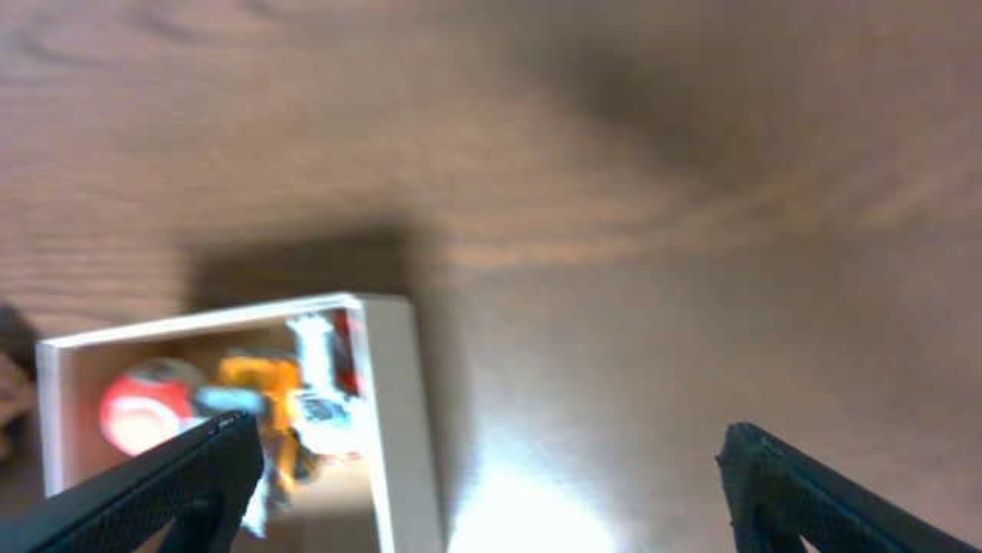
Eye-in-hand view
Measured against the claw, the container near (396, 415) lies left.
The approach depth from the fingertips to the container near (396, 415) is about 15.5 cm.
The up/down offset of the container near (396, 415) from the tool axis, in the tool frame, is 12.2 cm down.
